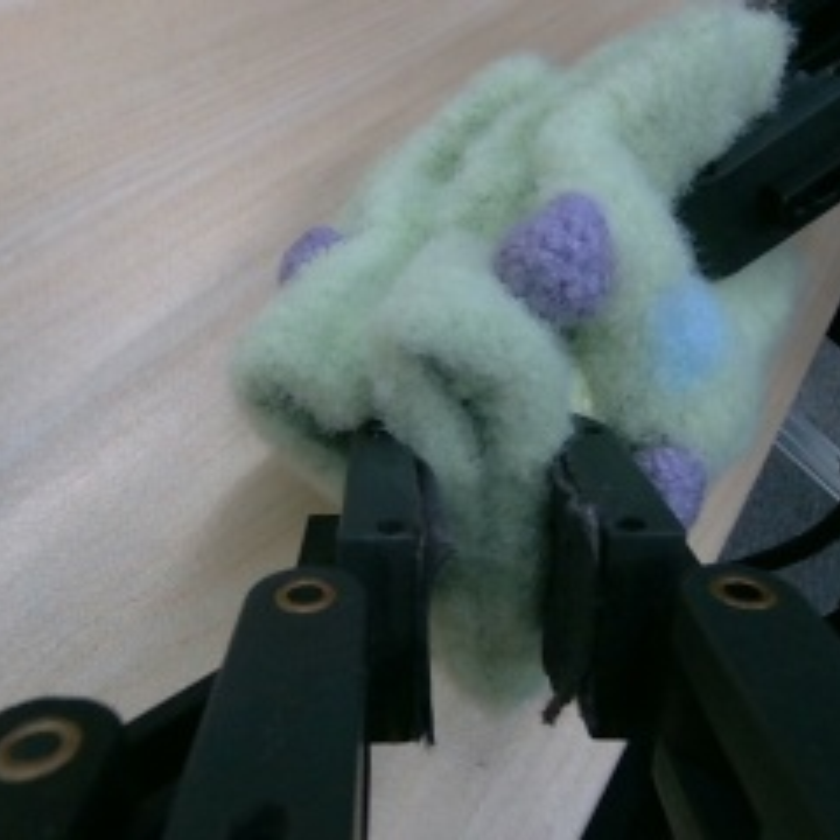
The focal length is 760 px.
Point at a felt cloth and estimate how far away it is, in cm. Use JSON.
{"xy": [495, 306], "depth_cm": 8.8}
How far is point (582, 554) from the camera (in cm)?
7.8
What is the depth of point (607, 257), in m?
0.090
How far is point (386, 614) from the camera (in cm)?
7.5
